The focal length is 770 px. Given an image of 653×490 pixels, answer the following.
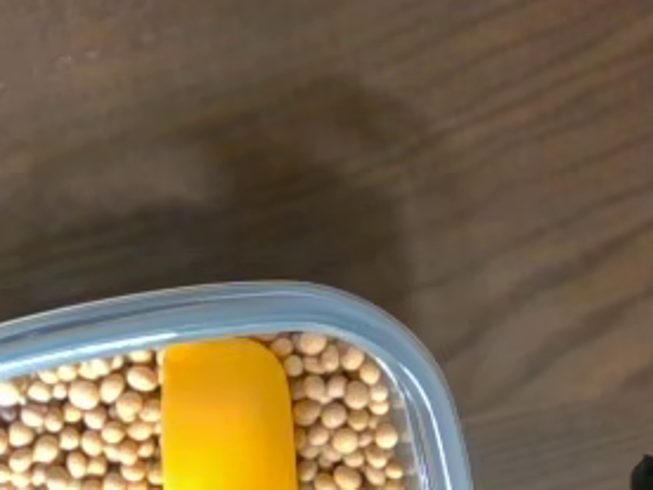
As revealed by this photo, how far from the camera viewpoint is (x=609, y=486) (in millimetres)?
273

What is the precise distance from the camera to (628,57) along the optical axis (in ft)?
0.83

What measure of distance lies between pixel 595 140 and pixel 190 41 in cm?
13.0

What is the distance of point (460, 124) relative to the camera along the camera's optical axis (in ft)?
0.82

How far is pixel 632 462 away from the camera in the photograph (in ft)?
0.89

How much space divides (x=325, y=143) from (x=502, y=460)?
0.402 feet

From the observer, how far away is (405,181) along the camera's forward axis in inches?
9.85

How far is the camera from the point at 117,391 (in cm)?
19.5

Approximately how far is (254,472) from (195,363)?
30 mm

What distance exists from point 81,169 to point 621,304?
0.589ft

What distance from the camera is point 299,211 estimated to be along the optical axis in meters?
0.25

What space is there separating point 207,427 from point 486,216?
118 mm

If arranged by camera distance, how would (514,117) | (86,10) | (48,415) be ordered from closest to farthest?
(48,415)
(86,10)
(514,117)

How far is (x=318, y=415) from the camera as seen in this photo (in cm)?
20.4

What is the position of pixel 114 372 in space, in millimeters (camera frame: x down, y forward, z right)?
(33, 194, -55)

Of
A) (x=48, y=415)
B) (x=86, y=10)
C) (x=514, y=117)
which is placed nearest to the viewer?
(x=48, y=415)

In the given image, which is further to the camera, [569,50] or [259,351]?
[569,50]

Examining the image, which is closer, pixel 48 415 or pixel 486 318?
pixel 48 415

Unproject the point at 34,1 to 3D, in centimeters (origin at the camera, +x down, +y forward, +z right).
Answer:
(-7.5, 22.9, -9.0)

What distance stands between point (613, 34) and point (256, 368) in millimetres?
153

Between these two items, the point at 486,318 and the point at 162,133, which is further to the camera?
the point at 486,318

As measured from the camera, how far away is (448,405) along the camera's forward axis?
0.624 ft

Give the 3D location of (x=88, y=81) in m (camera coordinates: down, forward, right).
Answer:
(-0.051, 0.234, -0.074)
